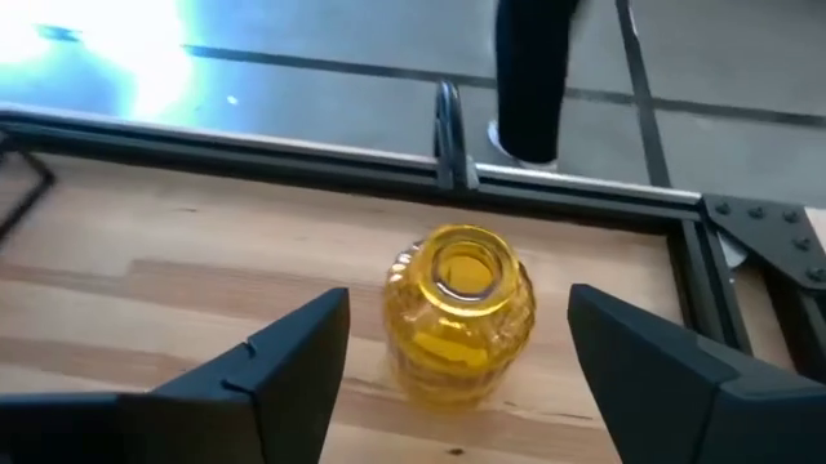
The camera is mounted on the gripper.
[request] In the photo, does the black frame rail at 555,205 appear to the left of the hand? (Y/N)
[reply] N
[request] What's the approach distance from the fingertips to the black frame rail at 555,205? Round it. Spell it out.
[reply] Sixteen centimetres
